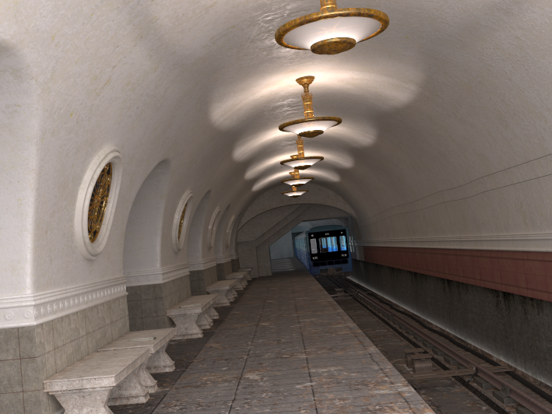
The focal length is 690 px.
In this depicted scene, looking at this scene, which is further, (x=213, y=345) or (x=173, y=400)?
(x=213, y=345)

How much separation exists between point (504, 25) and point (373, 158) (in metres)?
10.6

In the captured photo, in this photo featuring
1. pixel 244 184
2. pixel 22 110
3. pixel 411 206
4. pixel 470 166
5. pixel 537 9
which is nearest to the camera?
pixel 22 110

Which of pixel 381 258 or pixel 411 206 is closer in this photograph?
pixel 411 206

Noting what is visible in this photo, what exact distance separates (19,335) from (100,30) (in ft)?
8.36

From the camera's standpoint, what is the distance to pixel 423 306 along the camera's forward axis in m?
19.0

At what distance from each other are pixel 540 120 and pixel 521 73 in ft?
2.48

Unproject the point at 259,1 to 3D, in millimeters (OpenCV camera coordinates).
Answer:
(-169, -2114, 7076)

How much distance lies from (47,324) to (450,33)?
539cm

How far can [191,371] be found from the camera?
8.35 m

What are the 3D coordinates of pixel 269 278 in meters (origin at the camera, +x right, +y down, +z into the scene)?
(-0.28, 3.07, 29.84)

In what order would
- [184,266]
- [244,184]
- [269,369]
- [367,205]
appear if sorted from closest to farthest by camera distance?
1. [269,369]
2. [184,266]
3. [244,184]
4. [367,205]

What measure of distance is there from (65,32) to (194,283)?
13.1 m

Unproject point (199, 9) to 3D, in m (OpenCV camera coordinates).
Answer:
(-0.72, -1.87, 6.51)

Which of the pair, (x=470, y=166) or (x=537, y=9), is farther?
(x=470, y=166)

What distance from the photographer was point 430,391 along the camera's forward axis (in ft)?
36.7

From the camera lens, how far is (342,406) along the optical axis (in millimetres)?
5962

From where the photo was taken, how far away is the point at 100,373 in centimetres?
570

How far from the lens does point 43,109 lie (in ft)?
16.9

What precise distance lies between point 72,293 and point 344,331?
207 inches

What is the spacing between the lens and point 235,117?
473 inches

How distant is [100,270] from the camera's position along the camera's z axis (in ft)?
25.3

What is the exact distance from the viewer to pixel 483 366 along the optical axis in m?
12.3
